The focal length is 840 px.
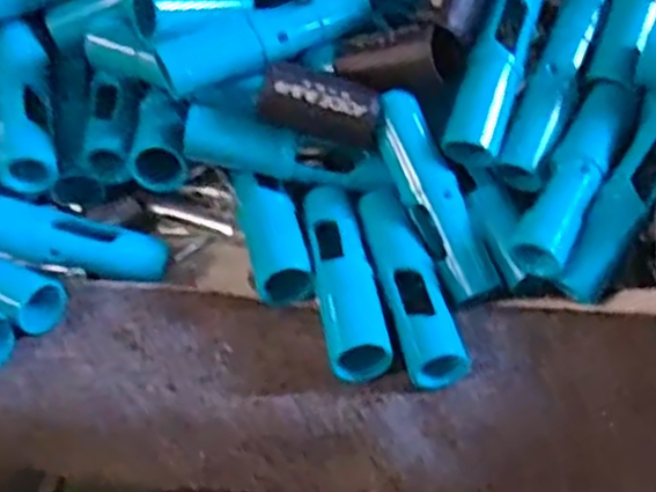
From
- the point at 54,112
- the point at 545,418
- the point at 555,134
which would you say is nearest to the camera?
the point at 545,418

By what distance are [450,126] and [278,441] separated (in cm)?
18.8

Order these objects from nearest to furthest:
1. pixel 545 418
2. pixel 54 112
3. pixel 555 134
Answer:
1. pixel 545 418
2. pixel 555 134
3. pixel 54 112

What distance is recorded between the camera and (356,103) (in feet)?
1.499

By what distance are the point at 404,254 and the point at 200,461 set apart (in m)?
0.148

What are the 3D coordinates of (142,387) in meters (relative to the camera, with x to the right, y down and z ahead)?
(-0.091, 0.072, 0.441)

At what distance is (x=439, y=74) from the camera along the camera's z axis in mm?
462

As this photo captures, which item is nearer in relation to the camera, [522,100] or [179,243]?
[522,100]

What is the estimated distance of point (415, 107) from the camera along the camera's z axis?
46.4 centimetres

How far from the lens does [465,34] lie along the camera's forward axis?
0.461m

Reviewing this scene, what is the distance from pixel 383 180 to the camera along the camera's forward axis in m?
0.472

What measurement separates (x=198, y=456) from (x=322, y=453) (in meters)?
0.066

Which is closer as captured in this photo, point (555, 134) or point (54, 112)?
point (555, 134)

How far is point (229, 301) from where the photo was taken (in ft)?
1.558

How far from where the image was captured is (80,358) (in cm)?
46.3

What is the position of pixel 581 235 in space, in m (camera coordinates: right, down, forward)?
(0.131, -0.006, 0.422)

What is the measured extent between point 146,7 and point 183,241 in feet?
0.452

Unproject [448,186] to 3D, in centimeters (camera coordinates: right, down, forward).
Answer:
(6.6, -3.1, 45.1)

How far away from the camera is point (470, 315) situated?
1.434 feet

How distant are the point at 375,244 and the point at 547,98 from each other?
12.5cm

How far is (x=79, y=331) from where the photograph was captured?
47.9 cm

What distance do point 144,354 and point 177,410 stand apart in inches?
1.70
